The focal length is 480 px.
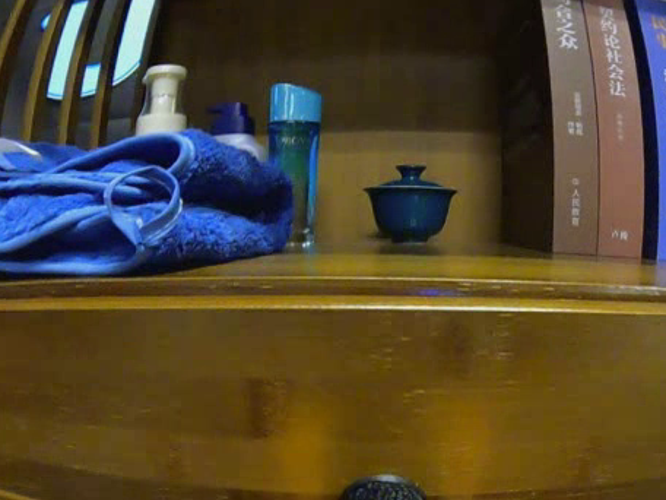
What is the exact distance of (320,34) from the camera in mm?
483

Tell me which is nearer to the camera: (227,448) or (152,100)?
(227,448)

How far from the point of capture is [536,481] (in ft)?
0.389

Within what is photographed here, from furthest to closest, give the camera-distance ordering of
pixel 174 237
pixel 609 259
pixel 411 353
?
pixel 609 259 > pixel 174 237 > pixel 411 353

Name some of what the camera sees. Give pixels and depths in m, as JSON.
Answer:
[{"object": "tall teal bottle", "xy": [295, 157], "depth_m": 0.352}, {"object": "drawer", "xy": [380, 413], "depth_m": 0.124}, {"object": "cream pump bottle", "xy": [161, 97], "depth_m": 0.374}, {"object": "dark-capped bottle", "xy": [235, 123], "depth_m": 0.387}]

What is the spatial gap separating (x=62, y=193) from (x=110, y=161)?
0.034 metres

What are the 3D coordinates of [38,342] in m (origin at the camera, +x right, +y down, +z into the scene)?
(-0.098, 0.029, 0.134)

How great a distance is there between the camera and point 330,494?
125 millimetres

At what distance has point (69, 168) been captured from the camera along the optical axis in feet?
0.643

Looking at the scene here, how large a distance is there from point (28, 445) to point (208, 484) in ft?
0.243

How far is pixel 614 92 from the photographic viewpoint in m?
0.297

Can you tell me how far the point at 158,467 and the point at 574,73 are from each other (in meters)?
0.368

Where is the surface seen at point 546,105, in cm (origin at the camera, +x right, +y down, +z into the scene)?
(15.2, -13.1, 31.9)

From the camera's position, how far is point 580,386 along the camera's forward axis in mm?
118

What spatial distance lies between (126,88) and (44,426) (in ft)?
1.430

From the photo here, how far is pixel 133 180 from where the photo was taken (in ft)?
0.556

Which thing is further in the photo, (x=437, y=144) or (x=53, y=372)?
(x=437, y=144)

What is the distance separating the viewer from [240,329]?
127 millimetres
